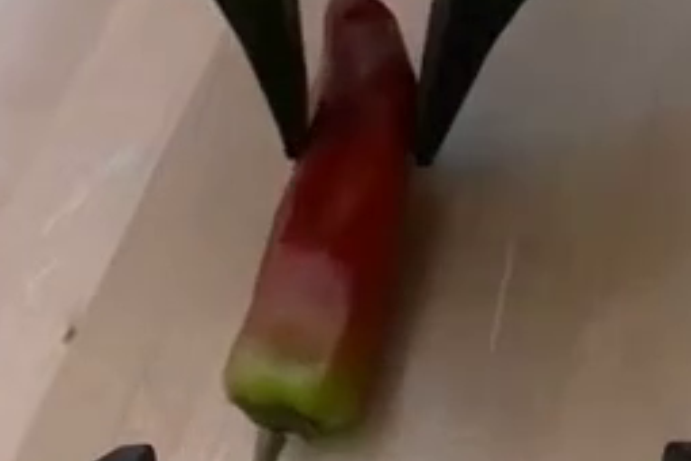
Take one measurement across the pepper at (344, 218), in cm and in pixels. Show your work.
Real size ≈ 12.3 cm
Edges: (276, 459), (397, 31)
Size in pixels = √((397 − 276)² + (459 − 31)²) = 445 px
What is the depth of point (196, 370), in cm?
25.2
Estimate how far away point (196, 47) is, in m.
0.30
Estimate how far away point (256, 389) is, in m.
0.21
